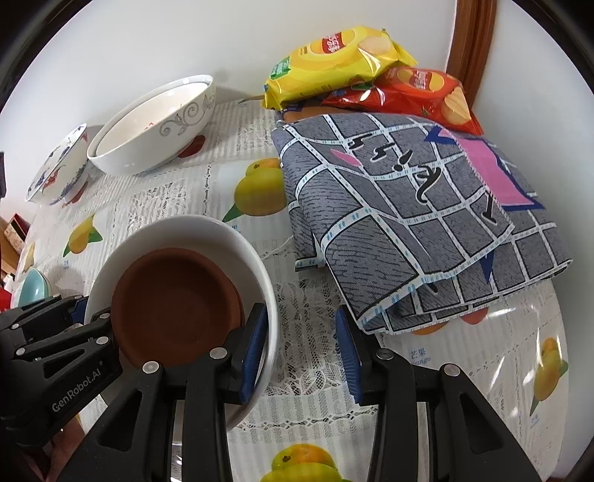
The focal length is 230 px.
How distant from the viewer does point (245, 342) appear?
0.265 ft

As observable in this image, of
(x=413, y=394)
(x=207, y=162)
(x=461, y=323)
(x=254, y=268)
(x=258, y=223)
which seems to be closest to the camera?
(x=413, y=394)

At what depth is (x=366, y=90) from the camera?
21.5cm

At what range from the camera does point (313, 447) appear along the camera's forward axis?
4.15 inches

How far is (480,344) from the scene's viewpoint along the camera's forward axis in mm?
124

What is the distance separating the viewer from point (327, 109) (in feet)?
0.820

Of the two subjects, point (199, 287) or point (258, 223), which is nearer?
point (199, 287)

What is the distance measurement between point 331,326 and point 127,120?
401 mm

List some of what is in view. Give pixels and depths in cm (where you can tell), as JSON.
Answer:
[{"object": "big bowl", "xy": [156, 122]}, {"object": "brown saucers", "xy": [175, 297], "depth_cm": 11.3}]

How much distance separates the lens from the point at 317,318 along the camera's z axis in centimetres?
14.4

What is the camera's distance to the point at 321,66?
192 millimetres

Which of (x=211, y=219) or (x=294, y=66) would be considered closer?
(x=211, y=219)

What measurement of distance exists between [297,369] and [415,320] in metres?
0.079

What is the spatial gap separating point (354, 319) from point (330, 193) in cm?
6.5

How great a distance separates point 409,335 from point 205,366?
0.127 meters

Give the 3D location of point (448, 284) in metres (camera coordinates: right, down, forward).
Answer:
(0.097, 0.021, 0.128)

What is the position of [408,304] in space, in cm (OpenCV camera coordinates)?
(6.2, 3.0, 12.1)

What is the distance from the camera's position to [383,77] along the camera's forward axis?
20.2 centimetres
